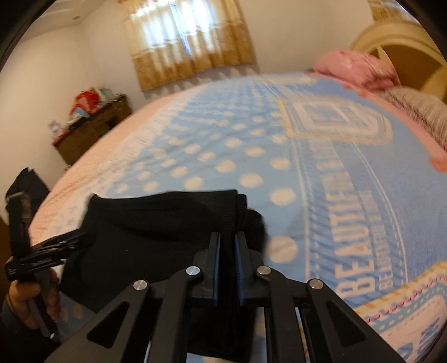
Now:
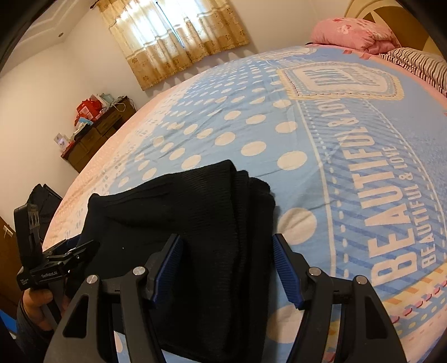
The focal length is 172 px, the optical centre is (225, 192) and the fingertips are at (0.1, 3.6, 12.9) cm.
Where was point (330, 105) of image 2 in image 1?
[321, 147]
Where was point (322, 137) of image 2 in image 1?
[310, 179]
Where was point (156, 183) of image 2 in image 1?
[163, 197]
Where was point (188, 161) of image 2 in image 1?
[191, 182]
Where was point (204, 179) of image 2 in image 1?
[212, 203]
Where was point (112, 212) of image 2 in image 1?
[115, 218]
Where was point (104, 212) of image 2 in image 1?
[105, 215]
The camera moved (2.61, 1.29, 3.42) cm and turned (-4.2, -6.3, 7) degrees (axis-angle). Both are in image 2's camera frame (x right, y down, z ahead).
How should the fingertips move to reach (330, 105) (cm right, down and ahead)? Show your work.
Same point in image 1: (321, 147)
Lens distortion: too large to triangulate
Estimated depth ≈ 20.2 cm
Right of the camera ≈ 16.0 cm
Down from the camera ≈ -13.4 cm
From the fingertips = (right, down, depth) - fingertips = (16.0, -13.4, 20.2) - (0.1, 3.6, 12.9) = (15.9, -17.0, 7.3) cm
Between the fingers? no
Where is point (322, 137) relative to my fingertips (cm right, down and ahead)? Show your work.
Same point in image 1: (310, 179)
Lens distortion: too large to triangulate
Estimated depth ≈ 16.7 cm
Right of the camera ≈ 11.1 cm
Down from the camera ≈ -6.3 cm
From the fingertips = (right, down, depth) - fingertips = (11.1, -6.3, 16.7) - (0.1, 3.6, 12.9) = (11.0, -9.9, 3.8) cm
Between the fingers? no
